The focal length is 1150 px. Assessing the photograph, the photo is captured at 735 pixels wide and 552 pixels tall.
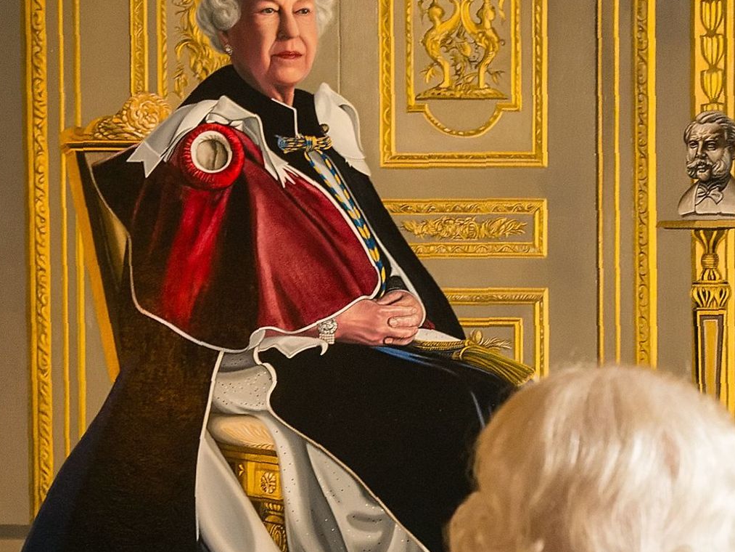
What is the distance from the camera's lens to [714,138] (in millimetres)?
2575

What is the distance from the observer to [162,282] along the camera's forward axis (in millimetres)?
2581

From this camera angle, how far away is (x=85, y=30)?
2.57 m

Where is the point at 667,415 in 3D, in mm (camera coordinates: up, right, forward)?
(-149, 321, 1235)

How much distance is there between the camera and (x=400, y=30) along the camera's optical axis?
102 inches

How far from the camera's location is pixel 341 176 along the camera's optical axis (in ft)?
8.48

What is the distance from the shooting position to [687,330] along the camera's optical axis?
8.51ft

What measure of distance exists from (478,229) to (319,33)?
57 centimetres

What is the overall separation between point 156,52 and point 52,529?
109 centimetres

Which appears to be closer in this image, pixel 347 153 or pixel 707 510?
pixel 707 510

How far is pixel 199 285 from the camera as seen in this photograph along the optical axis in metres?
2.57

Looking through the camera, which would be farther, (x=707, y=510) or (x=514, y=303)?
(x=514, y=303)

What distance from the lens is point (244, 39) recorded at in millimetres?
2580

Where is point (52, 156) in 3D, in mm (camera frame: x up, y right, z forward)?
(270, -711, 2587)

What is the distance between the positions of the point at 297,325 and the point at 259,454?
0.98 ft

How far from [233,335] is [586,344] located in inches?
31.2

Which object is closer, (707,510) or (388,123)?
(707,510)

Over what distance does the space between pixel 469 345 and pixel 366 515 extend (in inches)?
17.4

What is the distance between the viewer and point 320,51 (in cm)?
258

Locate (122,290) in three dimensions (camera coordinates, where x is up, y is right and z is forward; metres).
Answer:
(-0.03, -0.55, 2.59)

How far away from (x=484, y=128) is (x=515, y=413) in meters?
1.38
